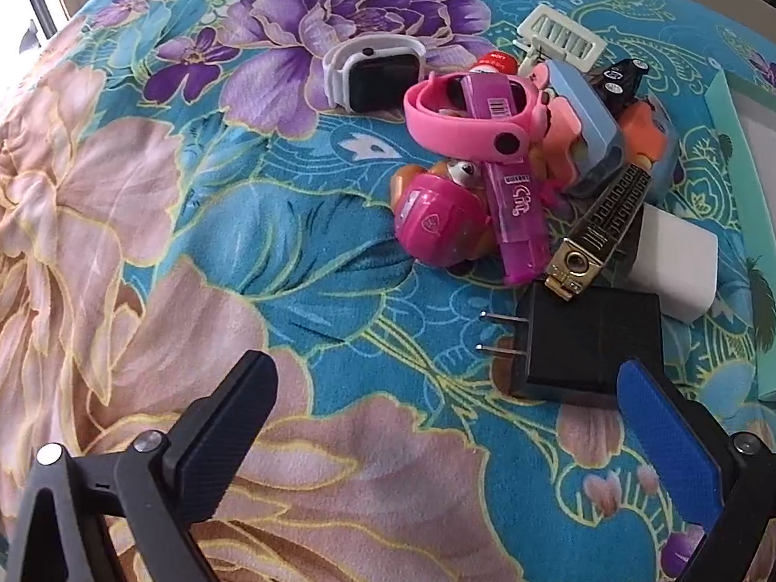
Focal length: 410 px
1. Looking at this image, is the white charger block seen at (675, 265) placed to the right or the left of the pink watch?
Right.
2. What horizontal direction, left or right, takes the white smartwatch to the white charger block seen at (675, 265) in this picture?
Right.
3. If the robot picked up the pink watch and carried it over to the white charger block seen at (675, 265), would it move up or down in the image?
Down.
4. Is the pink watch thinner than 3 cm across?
Nope.
